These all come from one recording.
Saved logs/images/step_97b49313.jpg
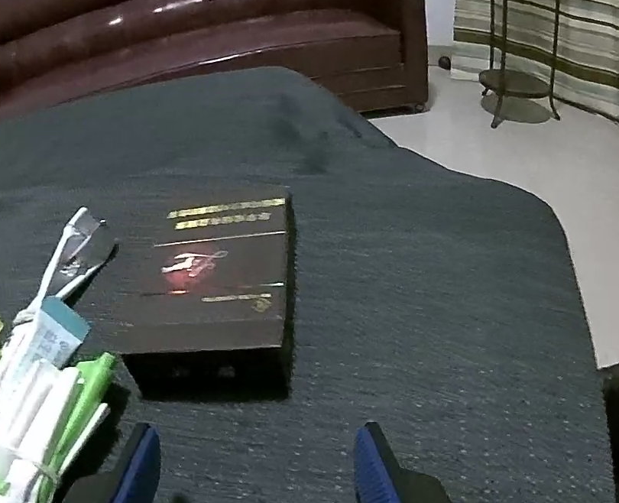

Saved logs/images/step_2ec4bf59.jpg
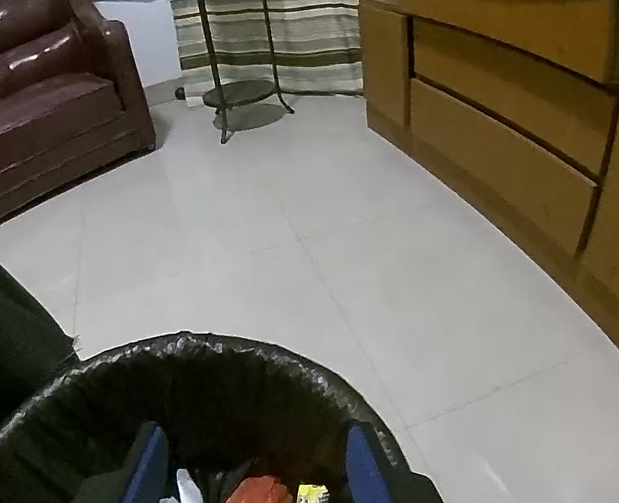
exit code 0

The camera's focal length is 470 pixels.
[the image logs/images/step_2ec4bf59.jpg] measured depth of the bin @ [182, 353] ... 26.7 centimetres
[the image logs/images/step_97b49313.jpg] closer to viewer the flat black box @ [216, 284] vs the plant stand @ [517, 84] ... the flat black box
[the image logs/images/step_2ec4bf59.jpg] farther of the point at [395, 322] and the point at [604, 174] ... the point at [395, 322]
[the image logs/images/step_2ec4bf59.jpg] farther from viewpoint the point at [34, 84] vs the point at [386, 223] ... the point at [34, 84]
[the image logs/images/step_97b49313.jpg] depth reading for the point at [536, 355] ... 15.3 centimetres
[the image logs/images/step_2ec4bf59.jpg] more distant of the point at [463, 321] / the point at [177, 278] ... the point at [177, 278]
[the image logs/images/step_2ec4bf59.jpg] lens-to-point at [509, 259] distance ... 104.2 centimetres
